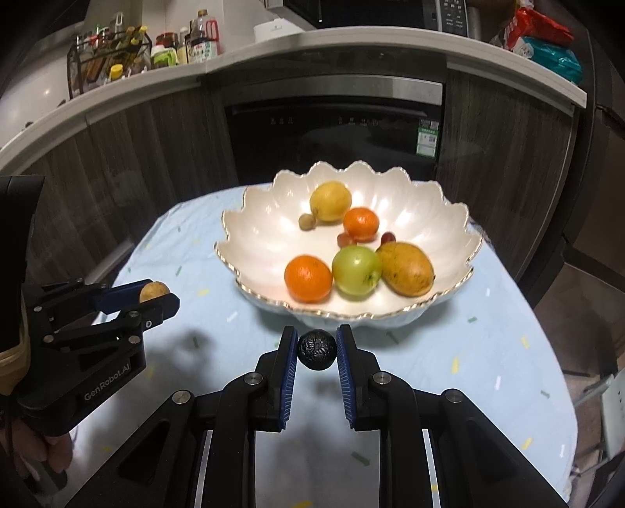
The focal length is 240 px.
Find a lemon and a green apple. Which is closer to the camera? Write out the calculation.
Lemon: at (330, 201), depth ≈ 30.0 cm
Green apple: at (356, 270), depth ≈ 21.2 cm
Depths: 21.2 < 30.0
Closer to the camera: green apple
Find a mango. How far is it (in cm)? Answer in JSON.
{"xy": [405, 268], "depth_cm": 21.5}
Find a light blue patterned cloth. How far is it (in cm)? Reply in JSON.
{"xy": [488, 344], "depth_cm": 18.2}
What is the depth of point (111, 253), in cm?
42.7
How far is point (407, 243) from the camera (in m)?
0.237
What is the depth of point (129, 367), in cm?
8.1
